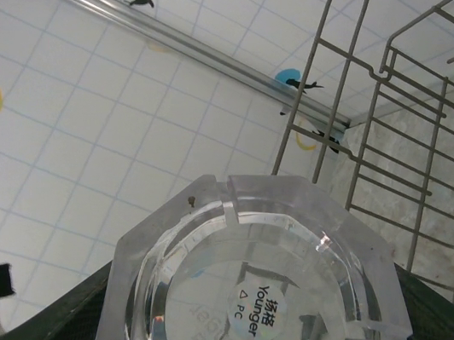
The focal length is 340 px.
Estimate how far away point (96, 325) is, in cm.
7.2
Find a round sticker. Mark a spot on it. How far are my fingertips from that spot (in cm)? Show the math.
Where the fingertips would meet: at (251, 275), depth: about 9.5 cm
Round sticker: at (256, 310), depth: about 8.5 cm
Ahead = object depth - fingertip depth = 8.5 - 9.5 = -1.0 cm
Right of the fingertips: about 0.1 cm
Down from the fingertips: about 0.6 cm
Total distance = sqrt(ahead^2 + right^2 + down^2) = sqrt((-1.0)^2 + 0.1^2 + 0.6^2) = 1.2 cm
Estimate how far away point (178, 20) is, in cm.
61.9
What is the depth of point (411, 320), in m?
0.07
